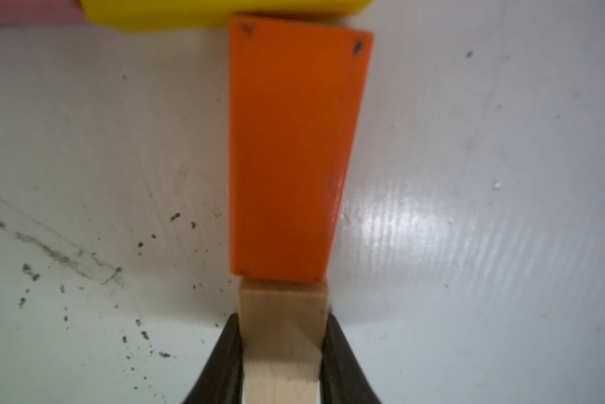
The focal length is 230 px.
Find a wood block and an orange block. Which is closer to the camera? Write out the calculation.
Wood block: pixel (282, 309), depth ≈ 7.3 cm
Orange block: pixel (298, 66), depth ≈ 4.8 cm
Compare the depths: 4.8 < 7.3
Closer: orange block
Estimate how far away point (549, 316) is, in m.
0.090
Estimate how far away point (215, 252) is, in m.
0.084
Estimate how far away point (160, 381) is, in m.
0.115
